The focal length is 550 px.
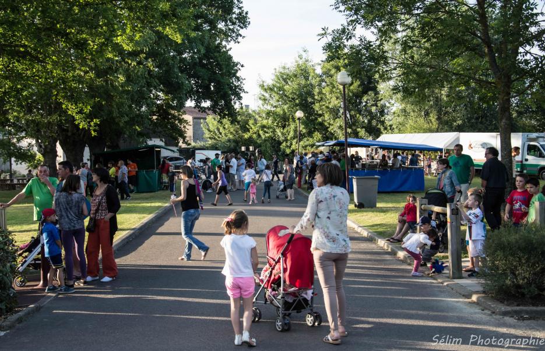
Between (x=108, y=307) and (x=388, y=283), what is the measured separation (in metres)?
4.00

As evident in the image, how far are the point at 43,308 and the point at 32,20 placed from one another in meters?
9.55

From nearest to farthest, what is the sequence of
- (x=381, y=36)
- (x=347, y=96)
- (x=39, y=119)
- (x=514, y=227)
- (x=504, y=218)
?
(x=514, y=227) < (x=504, y=218) < (x=381, y=36) < (x=39, y=119) < (x=347, y=96)

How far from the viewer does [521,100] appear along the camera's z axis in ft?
51.9

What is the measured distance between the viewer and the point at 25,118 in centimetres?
2892

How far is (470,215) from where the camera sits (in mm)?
8492

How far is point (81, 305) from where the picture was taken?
7.06 meters

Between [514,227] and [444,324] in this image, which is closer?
[444,324]

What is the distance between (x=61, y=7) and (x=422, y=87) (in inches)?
376

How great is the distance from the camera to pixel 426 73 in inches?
562

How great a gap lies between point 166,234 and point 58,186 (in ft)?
17.3

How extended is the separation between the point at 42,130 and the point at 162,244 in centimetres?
2058

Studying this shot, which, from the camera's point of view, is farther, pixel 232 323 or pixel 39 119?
pixel 39 119

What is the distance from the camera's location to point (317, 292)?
7.64 meters

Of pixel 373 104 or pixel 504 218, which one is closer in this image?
pixel 504 218

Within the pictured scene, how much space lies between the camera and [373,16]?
13766 millimetres

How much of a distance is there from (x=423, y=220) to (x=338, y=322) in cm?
411

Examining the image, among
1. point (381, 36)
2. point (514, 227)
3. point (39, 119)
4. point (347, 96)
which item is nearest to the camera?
point (514, 227)

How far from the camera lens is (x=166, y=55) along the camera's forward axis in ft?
104

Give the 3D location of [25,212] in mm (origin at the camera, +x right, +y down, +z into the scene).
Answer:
(-9091, 1372, 20156)

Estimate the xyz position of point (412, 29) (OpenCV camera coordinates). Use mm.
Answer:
(3692, -3845, 14461)

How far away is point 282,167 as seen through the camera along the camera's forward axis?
56.1 metres

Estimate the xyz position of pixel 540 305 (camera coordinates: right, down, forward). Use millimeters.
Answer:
(3097, 1512, 6344)
